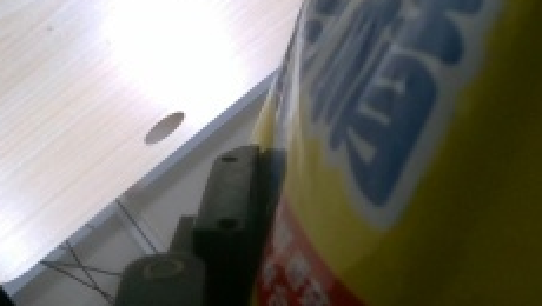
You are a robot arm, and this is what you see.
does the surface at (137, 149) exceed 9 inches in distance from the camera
yes

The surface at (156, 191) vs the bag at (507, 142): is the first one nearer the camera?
no

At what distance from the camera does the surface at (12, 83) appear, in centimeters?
31.4 centimeters

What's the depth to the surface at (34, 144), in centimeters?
39.3 centimeters

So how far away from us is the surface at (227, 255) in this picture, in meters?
0.088 meters

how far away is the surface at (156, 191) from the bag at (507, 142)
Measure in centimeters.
161.8 centimeters

